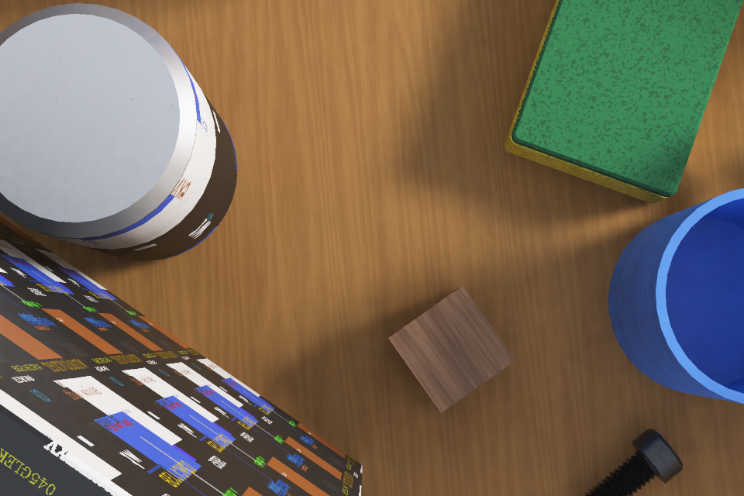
Is the separation between the can at (108, 136) and the camera under 10 cm? No
Are the camera and the block at (451, 349) separated by more than 20 cm? Yes
Can you tell how far pixel (436, 307) is from the camera? The camera sees pixel (436, 307) at a depth of 44.9 cm.
Give me the range from the camera to pixel (728, 290). The depth of pixel (728, 290) is 47.7 cm.
Could you estimate how far pixel (398, 472) is from the camera? The range from the camera to pixel (398, 472) is 47.7 cm.
Please determine how far apart the can at (108, 136) and the block at (451, 349) are. The 3D distance between the can at (108, 136) and the block at (451, 349) comes to 14.7 cm.
depth of pixel (49, 241) relative to pixel (114, 87), how much more The additional distance from the camera to pixel (49, 241), beyond pixel (114, 87), is 11.9 cm.
Camera distance of pixel (105, 293)? Pixel (105, 293) lies at roughly 46.5 cm from the camera.
